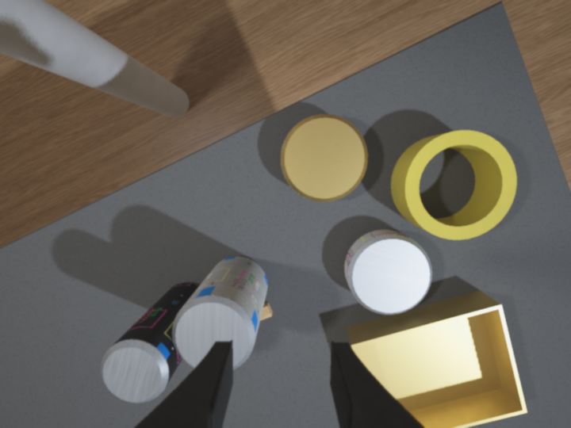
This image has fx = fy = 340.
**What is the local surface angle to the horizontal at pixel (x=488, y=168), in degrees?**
90

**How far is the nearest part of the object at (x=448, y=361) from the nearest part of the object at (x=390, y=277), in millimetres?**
15

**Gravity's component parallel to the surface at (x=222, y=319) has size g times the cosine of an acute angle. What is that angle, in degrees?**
90

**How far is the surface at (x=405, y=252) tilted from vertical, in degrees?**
90

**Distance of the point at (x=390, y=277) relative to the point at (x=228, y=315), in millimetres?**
171

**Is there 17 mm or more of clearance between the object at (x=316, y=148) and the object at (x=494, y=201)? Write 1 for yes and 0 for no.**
1

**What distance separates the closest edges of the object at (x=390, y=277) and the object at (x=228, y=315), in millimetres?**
86

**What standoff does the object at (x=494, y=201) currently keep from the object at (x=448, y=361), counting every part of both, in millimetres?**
78

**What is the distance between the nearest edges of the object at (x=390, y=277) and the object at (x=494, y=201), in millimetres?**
14

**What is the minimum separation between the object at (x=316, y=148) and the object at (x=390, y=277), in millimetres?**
51

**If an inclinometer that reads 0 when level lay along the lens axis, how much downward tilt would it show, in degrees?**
81

